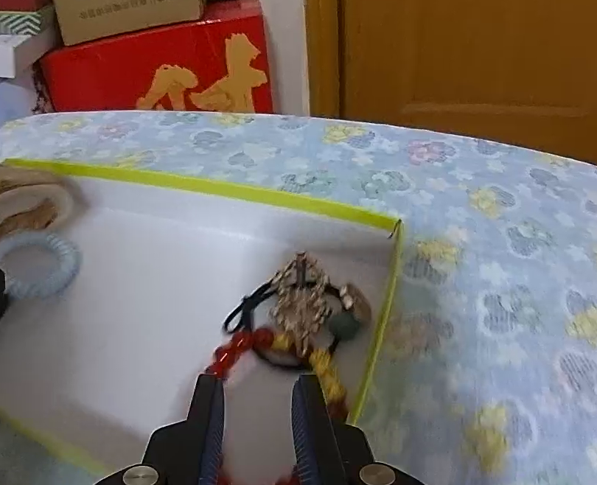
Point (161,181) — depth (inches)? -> 9.7 inches
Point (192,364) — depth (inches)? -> 7.5 inches
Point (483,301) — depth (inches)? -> 8.4 inches
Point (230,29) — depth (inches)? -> 27.0 inches
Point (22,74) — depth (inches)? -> 24.6 inches
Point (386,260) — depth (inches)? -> 8.7 inches
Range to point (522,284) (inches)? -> 8.7 inches
